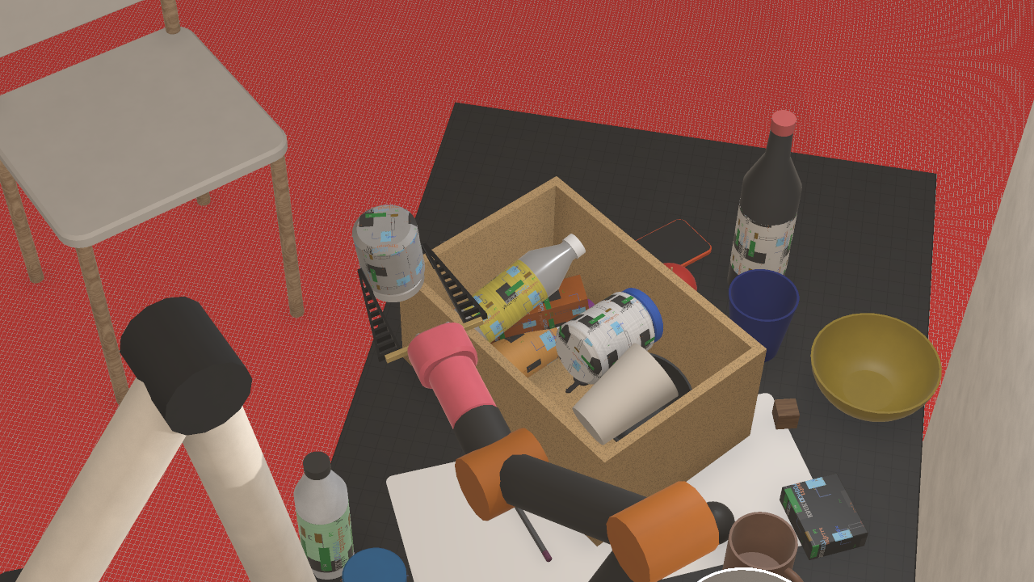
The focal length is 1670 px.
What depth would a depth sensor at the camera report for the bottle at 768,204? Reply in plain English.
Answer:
The bottle at 768,204 sits about 212 centimetres away.
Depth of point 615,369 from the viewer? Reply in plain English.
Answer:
Approximately 196 centimetres.
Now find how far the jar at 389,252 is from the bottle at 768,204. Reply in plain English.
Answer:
About 56 centimetres, straight-line.
